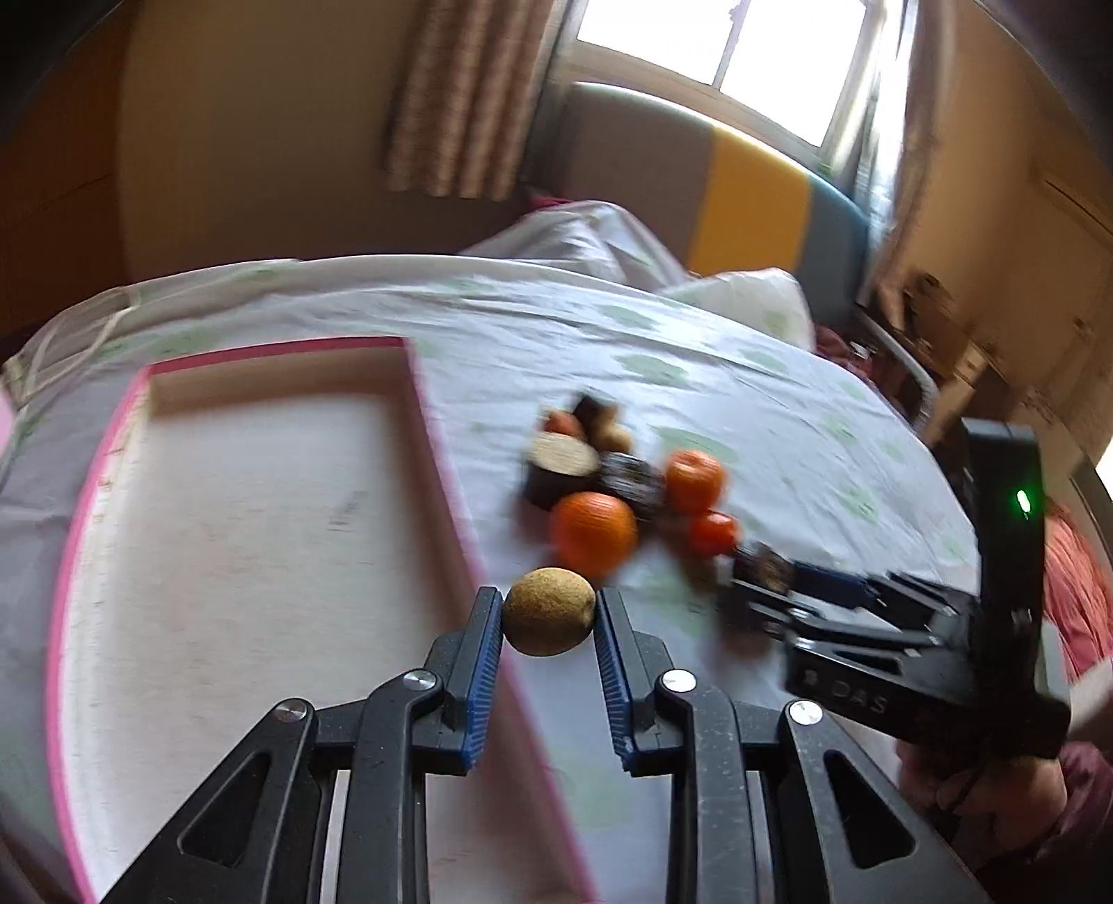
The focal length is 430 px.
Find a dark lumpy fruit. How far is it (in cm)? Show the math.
Position in the image: (627, 478)
Opposite edges: (601, 458), (662, 507)
Span in pixels = sqrt((662 - 601)**2 + (507 - 458)**2) = 78 px
True span ~ 4.2 cm
Distance from the camera = focal length * true span / span in pixels = 430 * 4.2 / 78 = 23.2 cm
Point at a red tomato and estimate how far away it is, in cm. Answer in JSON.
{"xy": [713, 532], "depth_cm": 21.5}
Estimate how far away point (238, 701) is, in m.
0.116
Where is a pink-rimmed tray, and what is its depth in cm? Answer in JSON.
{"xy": [272, 535], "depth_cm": 16.8}
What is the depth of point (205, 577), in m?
0.142
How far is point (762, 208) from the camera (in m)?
0.903
